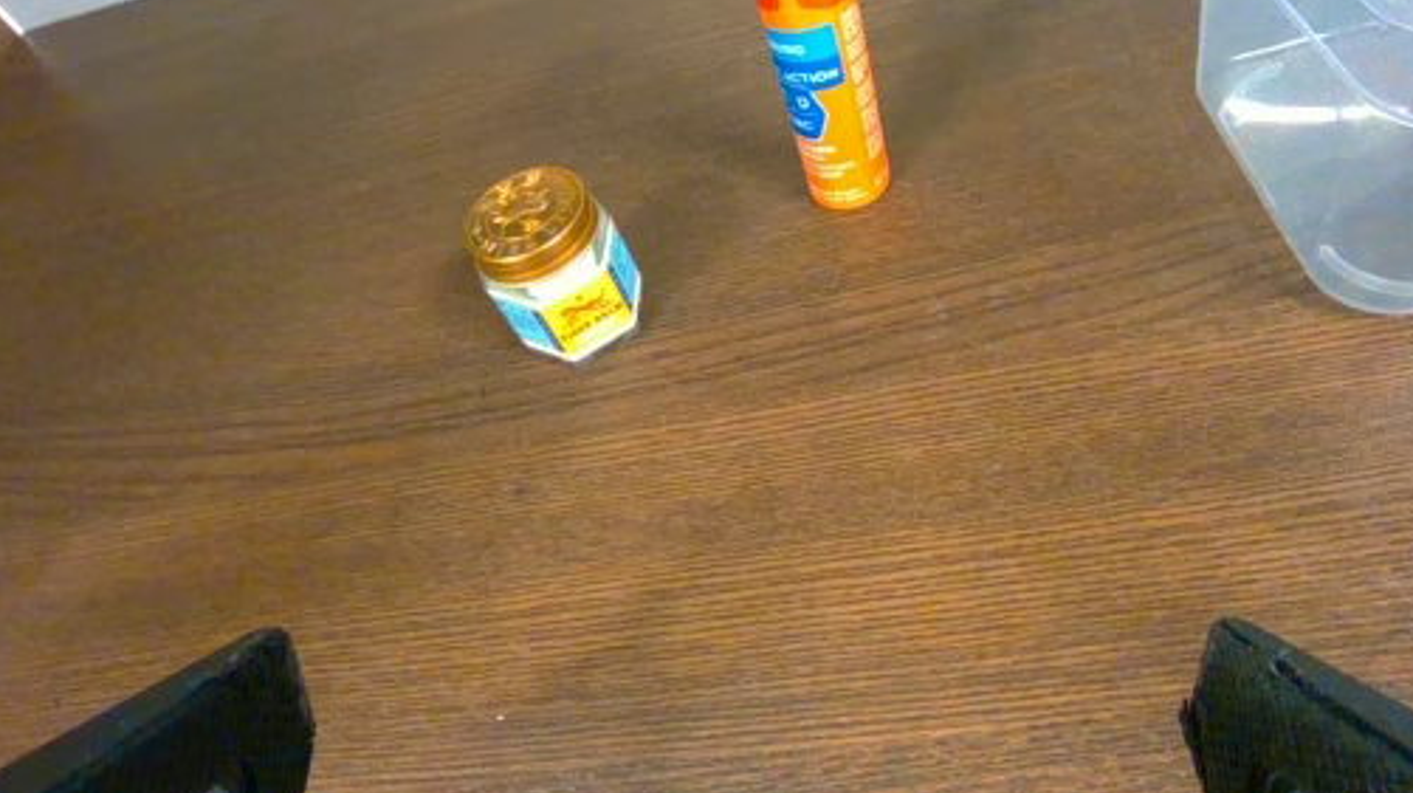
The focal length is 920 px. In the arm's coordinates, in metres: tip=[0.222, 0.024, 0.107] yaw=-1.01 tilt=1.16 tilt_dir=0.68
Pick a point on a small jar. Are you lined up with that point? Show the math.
Small jar: pixel (545, 246)
Going straight down, the gripper lands: below the picture
Gap right in the picture ≈ -0.081 m
Gap up in the picture ≈ 0.155 m
Picture right, in the arm's axes = (cos(yaw), sin(yaw)) = (cos(-1.01), sin(-1.01)) = (0.532, -0.847)
Picture up, in the arm's axes = (-sin(yaw), cos(yaw)) = (0.847, 0.532)
Move = gap right · picture right + gap up · picture up = -0.081 · (0.532, -0.847) + 0.155 · (0.847, 0.532) = (0.088, 0.151) m
Goal = tip + move = (0.222, 0.024) + (0.088, 0.151) = (0.310, 0.175) m
Length of the move = √(0.088² + 0.151²) = 0.175 m
Lined up (within 0.02 m)? 0.175 ≥ 0.02, so no
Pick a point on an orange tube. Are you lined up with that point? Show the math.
Orange tube: pixel (822, 52)
Going straight down, the gripper lands: below the picture
Gap right in the picture ≈ 0.004 m
Gap up in the picture ≈ 0.197 m
Picture right, in the arm's axes = (cos(yaw), sin(yaw)) = (cos(-1.01), sin(-1.01)) = (0.532, -0.847)
Picture up, in the arm's axes = (-sin(yaw), cos(yaw)) = (0.847, 0.532)
Move = gap right · picture right + gap up · picture up = 0.004 · (0.532, -0.847) + 0.197 · (0.847, 0.532) = (0.169, 0.101) m
Goal = tip + move = (0.222, 0.024) + (0.169, 0.101) = (0.391, 0.125) m
Length of the move = √(0.169² + 0.101²) = 0.197 m
Lined up (within 0.02 m)? 0.197 ≥ 0.02, so no
